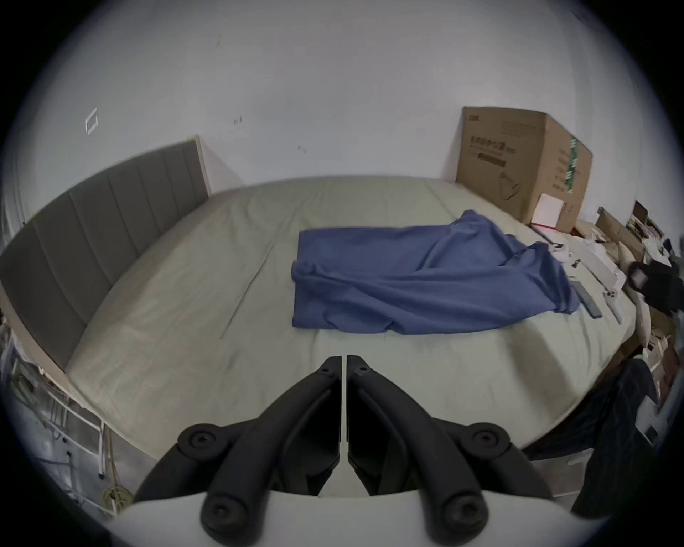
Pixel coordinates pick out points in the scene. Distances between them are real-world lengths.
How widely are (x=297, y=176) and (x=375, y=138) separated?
0.474 m

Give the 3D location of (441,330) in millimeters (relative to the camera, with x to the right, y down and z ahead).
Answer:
(137, 77, 252)

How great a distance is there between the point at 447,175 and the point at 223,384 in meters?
1.401

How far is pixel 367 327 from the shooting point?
0.865ft

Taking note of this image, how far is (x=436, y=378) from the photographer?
0.203m

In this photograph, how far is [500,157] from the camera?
65.5cm

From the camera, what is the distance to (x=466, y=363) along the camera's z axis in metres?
0.212

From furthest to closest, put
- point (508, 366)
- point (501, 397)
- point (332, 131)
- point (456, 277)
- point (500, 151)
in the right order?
point (332, 131), point (500, 151), point (456, 277), point (508, 366), point (501, 397)

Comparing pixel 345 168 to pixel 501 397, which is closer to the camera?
pixel 501 397

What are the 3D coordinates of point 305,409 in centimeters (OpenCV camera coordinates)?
(-1.4, 5.0, 6.3)

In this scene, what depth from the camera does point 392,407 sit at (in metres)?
0.062

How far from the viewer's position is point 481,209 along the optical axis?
664 mm

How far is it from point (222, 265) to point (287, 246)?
0.154m

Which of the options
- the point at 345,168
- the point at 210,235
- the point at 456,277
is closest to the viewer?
the point at 456,277

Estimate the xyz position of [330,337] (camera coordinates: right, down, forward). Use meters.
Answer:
(-0.015, 0.083, 0.259)

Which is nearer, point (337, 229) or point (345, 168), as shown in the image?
point (337, 229)

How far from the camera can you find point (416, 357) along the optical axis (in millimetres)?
228

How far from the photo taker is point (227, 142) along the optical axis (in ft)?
2.743

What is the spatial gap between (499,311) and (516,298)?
0.069 m

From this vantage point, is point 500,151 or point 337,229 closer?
point 337,229

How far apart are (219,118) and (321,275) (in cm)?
111.9

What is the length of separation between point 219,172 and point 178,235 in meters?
0.606

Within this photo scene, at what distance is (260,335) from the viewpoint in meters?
0.260
